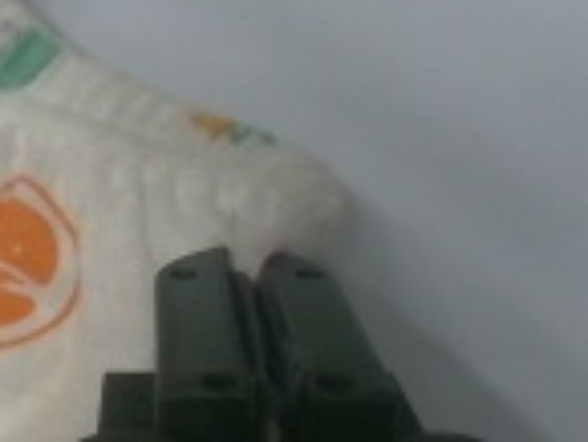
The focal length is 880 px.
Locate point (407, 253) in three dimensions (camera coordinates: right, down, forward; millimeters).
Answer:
(16, 5, 135)

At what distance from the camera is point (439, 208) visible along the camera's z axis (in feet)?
0.452

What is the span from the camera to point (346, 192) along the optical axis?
13.6 centimetres

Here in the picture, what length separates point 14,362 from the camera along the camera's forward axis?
123mm

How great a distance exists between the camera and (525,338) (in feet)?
0.428

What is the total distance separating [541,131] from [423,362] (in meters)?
0.041

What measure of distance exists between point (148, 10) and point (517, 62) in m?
0.060

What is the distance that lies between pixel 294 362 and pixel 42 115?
7.2 cm

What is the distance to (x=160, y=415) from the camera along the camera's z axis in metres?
0.076

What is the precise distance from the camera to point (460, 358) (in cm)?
12.9

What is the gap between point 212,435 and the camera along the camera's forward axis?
77 mm

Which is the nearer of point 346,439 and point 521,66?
point 346,439

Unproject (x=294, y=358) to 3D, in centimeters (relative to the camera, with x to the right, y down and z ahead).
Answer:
(0.0, 1.3, 8.3)

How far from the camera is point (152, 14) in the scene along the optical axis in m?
0.150

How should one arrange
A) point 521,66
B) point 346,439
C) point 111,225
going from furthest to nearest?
point 521,66 → point 111,225 → point 346,439

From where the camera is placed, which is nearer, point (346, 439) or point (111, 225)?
point (346, 439)

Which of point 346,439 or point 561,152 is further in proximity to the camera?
point 561,152

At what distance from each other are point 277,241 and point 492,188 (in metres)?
0.040

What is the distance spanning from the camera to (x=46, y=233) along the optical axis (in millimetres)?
127

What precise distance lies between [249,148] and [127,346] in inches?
1.32

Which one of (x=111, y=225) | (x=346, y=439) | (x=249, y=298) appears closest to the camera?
(x=346, y=439)

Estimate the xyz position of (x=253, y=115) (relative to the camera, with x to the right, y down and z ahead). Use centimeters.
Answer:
(-0.7, -1.7, 14.2)
